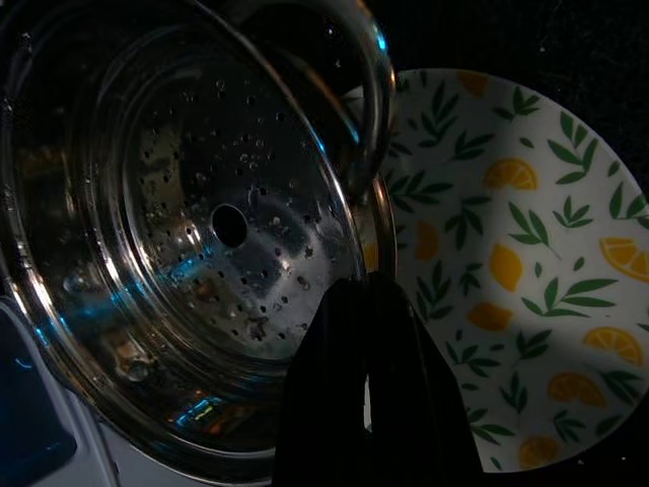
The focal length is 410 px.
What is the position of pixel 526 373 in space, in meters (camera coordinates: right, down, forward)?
(0.081, 0.054, 0.168)

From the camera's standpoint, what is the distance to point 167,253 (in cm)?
20.8

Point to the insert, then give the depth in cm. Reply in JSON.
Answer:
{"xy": [194, 232], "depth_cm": 20.0}

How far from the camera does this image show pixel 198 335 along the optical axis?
0.207 meters

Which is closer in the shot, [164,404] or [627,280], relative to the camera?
[627,280]

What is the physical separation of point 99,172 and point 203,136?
0.199 ft

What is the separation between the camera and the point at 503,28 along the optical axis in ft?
0.509

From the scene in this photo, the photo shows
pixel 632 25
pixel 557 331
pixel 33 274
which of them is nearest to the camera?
pixel 632 25

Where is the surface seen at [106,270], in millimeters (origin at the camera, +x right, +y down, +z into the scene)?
(-113, 14, 208)

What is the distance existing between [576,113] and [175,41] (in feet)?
0.478

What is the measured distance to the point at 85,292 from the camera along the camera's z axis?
20.4 centimetres

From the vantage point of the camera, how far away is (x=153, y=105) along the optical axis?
0.576 ft

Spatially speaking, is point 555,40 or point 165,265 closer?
point 555,40

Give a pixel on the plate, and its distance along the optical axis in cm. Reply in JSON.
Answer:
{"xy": [527, 274], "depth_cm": 16.2}

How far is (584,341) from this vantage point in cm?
15.5

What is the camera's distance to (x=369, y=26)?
0.081 m

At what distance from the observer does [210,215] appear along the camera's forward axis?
191 millimetres

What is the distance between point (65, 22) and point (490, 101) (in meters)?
0.156

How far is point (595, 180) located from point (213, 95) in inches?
5.61
